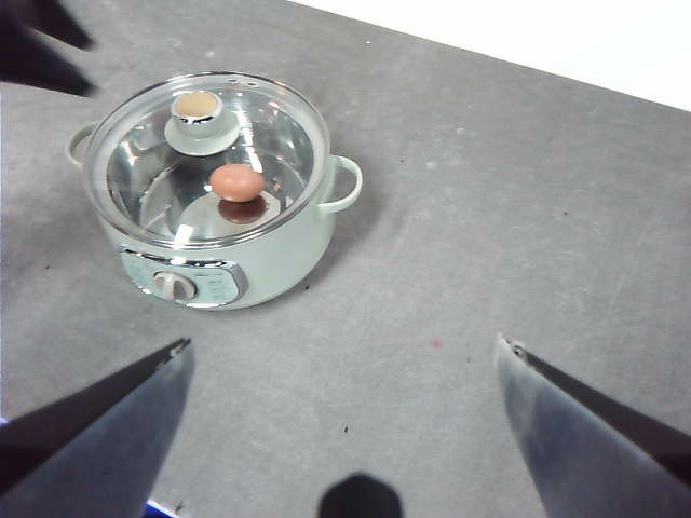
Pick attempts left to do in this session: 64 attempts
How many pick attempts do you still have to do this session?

64 attempts

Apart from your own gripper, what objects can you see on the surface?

A pale green electric pot with a glass lid, and an egg

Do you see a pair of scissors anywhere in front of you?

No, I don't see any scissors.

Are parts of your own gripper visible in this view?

Yes, they are

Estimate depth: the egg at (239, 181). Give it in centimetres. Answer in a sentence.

Measured from the camera, the egg at (239, 181) is 49.5 centimeters away.

